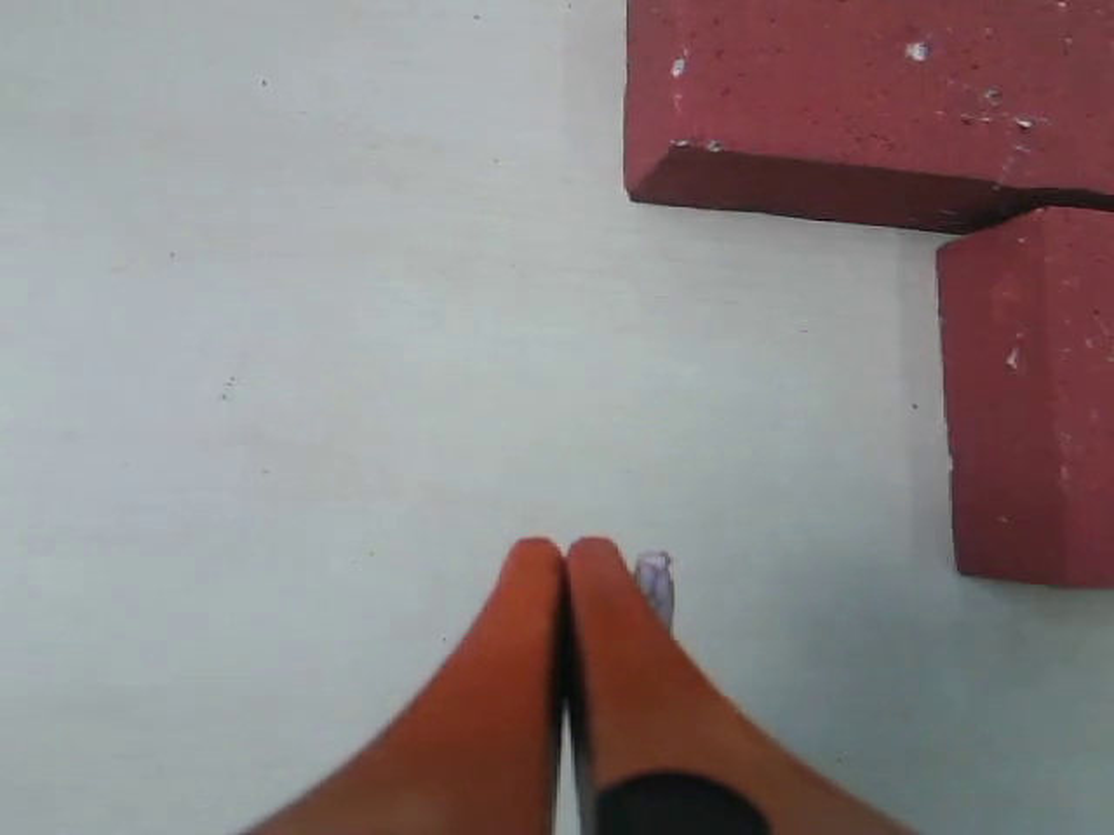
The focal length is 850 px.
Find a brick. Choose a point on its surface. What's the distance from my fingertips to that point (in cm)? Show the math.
Where the fingertips would meet: pixel (565, 606), depth ≈ 12.0 cm
Brick: pixel (1027, 286), depth ≈ 27.8 cm
Ahead = object depth - fingertip depth = 27.8 - 12.0 = 15.8 cm
Right of the fingertips ≈ 15.1 cm
Down from the fingertips ≈ -6.2 cm
Total distance = √(ahead² + right² + down²) = √(15.8² + 15.1² + (-6.2)²) = 22.7 cm
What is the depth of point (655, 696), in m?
0.077
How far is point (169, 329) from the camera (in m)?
0.249
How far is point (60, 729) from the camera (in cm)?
22.9
